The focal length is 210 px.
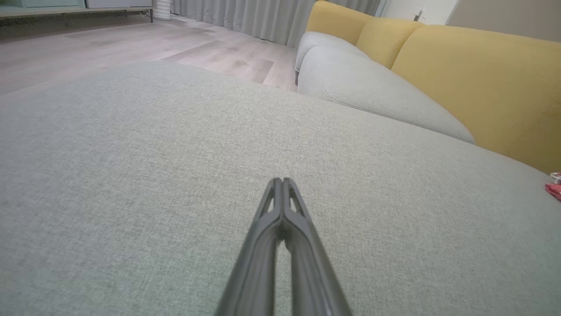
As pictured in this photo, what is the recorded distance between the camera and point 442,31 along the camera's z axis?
1.102 metres

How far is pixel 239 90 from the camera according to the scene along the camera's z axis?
1.204ft

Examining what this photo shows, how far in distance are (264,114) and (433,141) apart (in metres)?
0.312

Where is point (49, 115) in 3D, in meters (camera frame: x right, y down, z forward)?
(-0.244, -0.056, 0.214)

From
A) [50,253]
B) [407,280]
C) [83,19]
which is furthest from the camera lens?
[83,19]

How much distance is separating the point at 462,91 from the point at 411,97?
308 mm

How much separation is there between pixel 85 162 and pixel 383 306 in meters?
0.261

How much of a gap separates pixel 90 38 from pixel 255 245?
2.213m

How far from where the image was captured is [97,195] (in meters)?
0.158

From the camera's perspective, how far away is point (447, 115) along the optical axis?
2.433 feet

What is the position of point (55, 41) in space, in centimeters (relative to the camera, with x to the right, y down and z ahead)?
(-148.1, -83.5, 131.1)

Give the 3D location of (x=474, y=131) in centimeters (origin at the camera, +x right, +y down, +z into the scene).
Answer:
(69.9, -13.2, 74.4)

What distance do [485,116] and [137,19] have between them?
3.171 meters

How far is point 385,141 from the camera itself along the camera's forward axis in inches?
12.81

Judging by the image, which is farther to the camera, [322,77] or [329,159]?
[322,77]

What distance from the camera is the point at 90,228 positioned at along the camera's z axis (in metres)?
0.141

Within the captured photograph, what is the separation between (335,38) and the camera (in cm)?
215.2

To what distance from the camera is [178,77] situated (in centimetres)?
36.1

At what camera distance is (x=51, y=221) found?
13.7cm

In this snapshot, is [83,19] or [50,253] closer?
[50,253]

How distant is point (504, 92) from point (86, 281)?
106.7 cm

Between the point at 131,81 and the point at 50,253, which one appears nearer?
the point at 50,253

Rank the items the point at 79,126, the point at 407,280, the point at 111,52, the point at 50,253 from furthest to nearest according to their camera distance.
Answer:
the point at 111,52 → the point at 79,126 → the point at 407,280 → the point at 50,253
